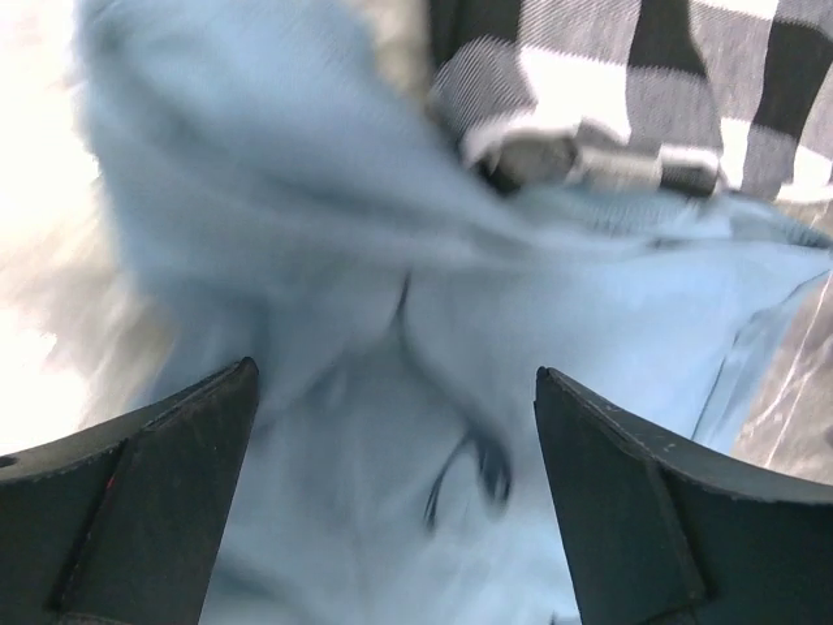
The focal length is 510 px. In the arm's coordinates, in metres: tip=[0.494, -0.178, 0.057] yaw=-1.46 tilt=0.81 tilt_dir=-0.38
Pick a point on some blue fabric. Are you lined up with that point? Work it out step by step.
Blue fabric: pixel (310, 233)
Spot straight below the gripper: (367, 358)
Offset right in the image ≈ -0.018 m
Offset up in the image ≈ 0.040 m
Image right, in the arm's axes = (cos(yaw), sin(yaw)) = (cos(-1.46), sin(-1.46)) = (0.111, -0.994)
Image up, in the arm's axes = (-sin(yaw), cos(yaw)) = (0.994, 0.111)
Move = offset right · image right + offset up · image up = -0.018 · (0.111, -0.994) + 0.040 · (0.994, 0.111) = (0.038, 0.022) m
New position = tip + move = (0.494, -0.178) + (0.038, 0.022) = (0.532, -0.156) m
Distance to move = √(0.038² + 0.022²) = 0.044 m
Lined up (within 0.02 m)? 0.044 ≥ 0.02, so no
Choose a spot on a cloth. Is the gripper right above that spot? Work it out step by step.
Cloth: pixel (690, 97)
Spot straight below the gripper: (367, 358)
Offset right in the image ≈ 0.104 m
Offset up in the image ≈ 0.087 m
Image right, in the arm's axes = (cos(yaw), sin(yaw)) = (cos(-1.46), sin(-1.46)) = (0.111, -0.994)
Image up, in the arm's axes = (-sin(yaw), cos(yaw)) = (0.994, 0.111)
Move = offset right · image right + offset up · image up = 0.104 · (0.111, -0.994) + 0.087 · (0.994, 0.111) = (0.098, -0.094) m
New position = tip + move = (0.494, -0.178) + (0.098, -0.094) = (0.592, -0.272) m
Distance to move = √(0.098² + (-0.094)²) = 0.136 m
Lined up (within 0.02 m)? 0.136 ≥ 0.02, so no
